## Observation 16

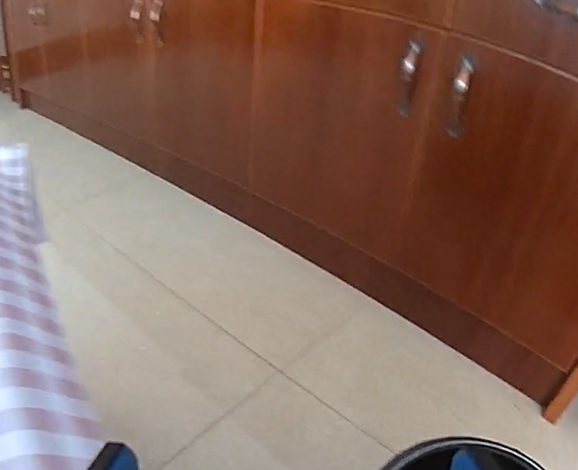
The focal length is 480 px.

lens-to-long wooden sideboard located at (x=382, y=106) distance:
77.8cm.
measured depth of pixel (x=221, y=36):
95.8cm.
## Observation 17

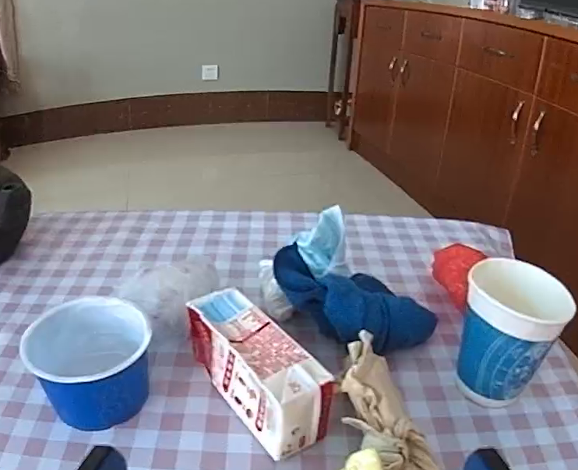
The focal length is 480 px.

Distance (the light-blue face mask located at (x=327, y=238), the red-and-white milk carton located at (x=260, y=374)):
14.3cm.
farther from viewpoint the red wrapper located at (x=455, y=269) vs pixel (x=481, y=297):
The red wrapper located at (x=455, y=269).
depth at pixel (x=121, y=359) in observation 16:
79.1cm.
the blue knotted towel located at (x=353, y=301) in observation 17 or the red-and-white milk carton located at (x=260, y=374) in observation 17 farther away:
The blue knotted towel.
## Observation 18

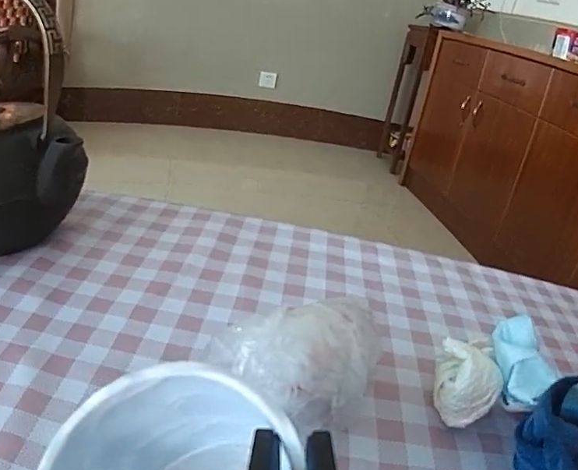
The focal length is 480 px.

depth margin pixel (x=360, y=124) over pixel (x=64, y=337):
238.4cm.
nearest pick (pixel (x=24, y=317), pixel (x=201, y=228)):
Pixel (x=24, y=317).
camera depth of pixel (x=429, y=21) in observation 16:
65.8cm.
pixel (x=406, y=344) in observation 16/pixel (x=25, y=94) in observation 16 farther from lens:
Pixel (x=25, y=94) in observation 16.
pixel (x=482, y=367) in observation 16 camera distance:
83.7cm.
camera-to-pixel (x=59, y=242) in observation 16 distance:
107.6cm.
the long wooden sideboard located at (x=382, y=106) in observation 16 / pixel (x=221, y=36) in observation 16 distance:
40.6cm.
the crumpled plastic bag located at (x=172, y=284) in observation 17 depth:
33.2cm.
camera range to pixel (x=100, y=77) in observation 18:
227.7cm.
